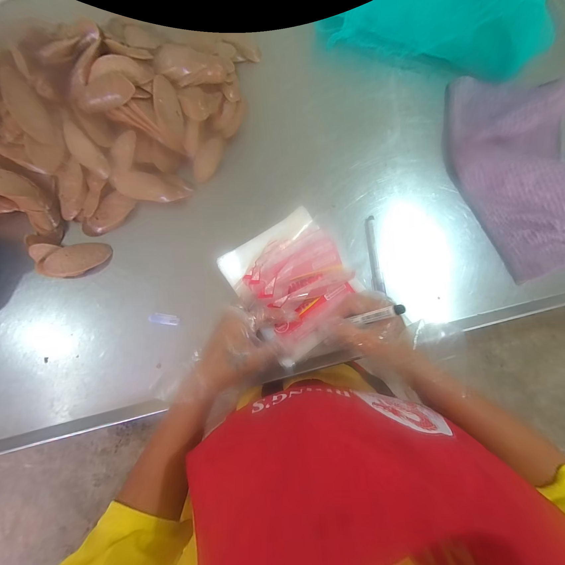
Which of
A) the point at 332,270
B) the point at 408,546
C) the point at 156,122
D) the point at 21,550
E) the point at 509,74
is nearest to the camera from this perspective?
the point at 408,546

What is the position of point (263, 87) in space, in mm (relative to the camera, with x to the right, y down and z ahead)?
(-35, -366, 477)

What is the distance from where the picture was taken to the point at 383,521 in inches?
4.69

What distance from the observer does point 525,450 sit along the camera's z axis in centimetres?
25.0

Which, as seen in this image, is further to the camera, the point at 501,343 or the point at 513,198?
the point at 501,343

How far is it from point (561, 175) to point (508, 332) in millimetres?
1177

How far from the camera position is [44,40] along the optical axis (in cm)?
36.8

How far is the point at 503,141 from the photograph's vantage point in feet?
1.344

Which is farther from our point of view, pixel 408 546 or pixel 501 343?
pixel 501 343

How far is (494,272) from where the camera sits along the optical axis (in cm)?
40.4

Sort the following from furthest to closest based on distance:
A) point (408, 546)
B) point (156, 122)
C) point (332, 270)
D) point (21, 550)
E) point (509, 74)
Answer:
point (21, 550) > point (509, 74) > point (156, 122) > point (332, 270) > point (408, 546)

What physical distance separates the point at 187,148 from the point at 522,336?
166.6cm

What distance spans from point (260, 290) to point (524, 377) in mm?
1588

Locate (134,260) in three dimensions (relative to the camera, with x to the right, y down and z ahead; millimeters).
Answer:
(-235, -35, 403)

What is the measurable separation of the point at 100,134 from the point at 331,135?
36.6 cm

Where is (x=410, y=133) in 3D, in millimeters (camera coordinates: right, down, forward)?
(223, -259, 442)

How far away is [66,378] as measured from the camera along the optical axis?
1.220ft

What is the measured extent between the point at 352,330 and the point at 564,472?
22.7 cm

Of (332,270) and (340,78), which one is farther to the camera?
(340,78)

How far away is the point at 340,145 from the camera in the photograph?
444 mm

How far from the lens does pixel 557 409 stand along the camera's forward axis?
48.98 inches

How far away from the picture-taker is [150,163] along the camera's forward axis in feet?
1.319

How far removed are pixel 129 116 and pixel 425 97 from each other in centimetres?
49.7
